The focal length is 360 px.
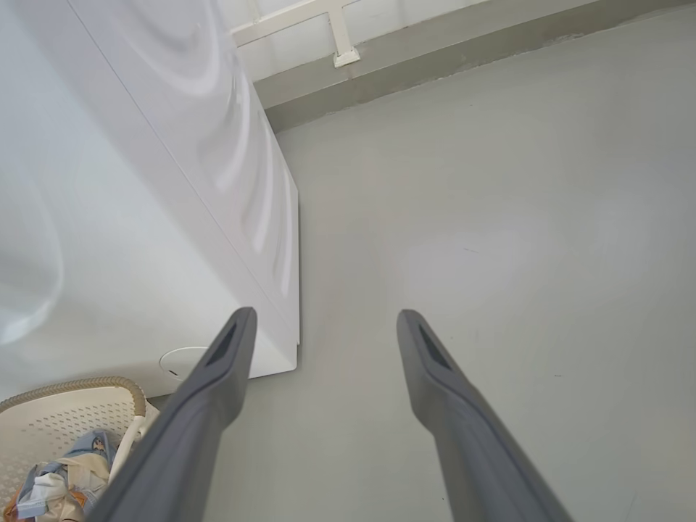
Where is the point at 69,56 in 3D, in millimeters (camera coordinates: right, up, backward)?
(-156, 115, -180)

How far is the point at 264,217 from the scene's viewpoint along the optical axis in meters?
0.459

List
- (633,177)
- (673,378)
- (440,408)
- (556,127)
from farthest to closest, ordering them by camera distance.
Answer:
1. (556,127)
2. (633,177)
3. (673,378)
4. (440,408)

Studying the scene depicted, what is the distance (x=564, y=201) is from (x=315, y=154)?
1.591 feet

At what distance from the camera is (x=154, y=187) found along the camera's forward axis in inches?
9.33

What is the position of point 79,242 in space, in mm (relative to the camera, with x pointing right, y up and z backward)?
(-213, 15, -260)

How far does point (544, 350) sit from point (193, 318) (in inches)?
15.25

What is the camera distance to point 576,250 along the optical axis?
0.486m

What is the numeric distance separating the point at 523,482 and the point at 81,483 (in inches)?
20.81

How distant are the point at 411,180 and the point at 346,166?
14.9 centimetres

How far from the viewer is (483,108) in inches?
28.73

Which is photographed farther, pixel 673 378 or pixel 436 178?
pixel 436 178

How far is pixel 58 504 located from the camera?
0.362m

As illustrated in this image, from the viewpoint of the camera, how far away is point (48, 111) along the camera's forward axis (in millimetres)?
187

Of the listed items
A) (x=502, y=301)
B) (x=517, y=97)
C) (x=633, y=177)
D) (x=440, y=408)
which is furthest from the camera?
(x=517, y=97)

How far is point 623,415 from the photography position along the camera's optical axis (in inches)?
14.24

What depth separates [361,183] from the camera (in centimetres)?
68.8

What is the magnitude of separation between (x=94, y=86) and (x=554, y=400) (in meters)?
0.480

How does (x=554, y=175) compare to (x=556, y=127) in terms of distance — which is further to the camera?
(x=556, y=127)

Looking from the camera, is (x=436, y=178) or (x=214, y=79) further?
(x=436, y=178)

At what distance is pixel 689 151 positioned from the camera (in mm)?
532

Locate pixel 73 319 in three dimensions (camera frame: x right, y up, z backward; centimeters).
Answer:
(-27.8, -6.0, -33.2)

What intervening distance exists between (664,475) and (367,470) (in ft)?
0.879
